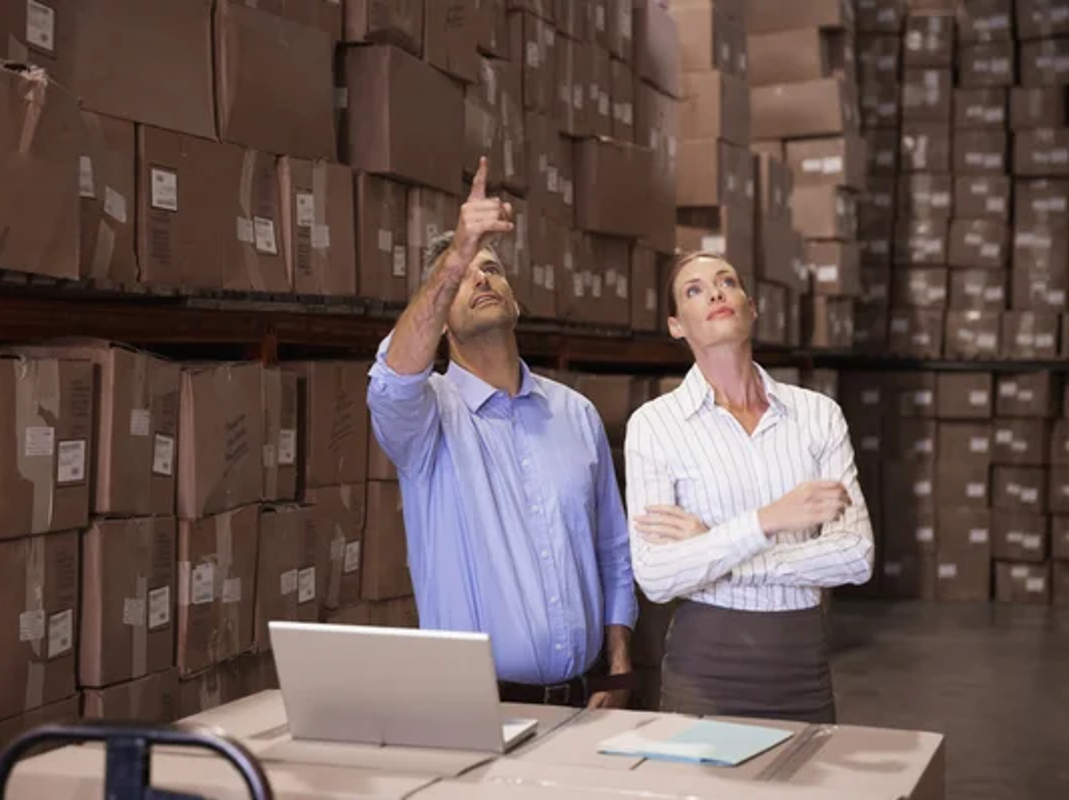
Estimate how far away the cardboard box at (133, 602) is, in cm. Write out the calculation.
Opposite edges: (129, 518), (125, 682)
Real span ≈ 36.0 cm
Span in the image = √((129 - 125)² + (682 - 518)²) = 164 px
Focal length ≈ 1630 px
Distance = focal length × real span / span in the image = 1630 × 36.0 / 164 = 357.8 cm
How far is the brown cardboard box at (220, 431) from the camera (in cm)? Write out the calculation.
Opposite edges: (222, 362), (219, 513)
Real span ≈ 36.7 cm
Span in the image = √((222 - 219)² + (513 - 362)²) = 151 px
Distance = focal length × real span / span in the image = 1630 × 36.7 / 151 = 396.2 cm
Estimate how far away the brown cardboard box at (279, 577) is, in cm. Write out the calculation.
Opposite edges: (279, 504), (268, 648)
Real span ≈ 37.7 cm
Span in the image = √((279 - 268)² + (648 - 504)²) = 144 px
Distance = focal length × real span / span in the image = 1630 × 37.7 / 144 = 426.7 cm
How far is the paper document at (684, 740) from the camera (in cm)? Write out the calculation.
Opposite edges: (599, 750), (792, 733)
Real span ≈ 28.7 cm
Span in the image = √((792 - 599)² + (750 - 733)²) = 194 px
Distance = focal length × real span / span in the image = 1630 × 28.7 / 194 = 241.1 cm
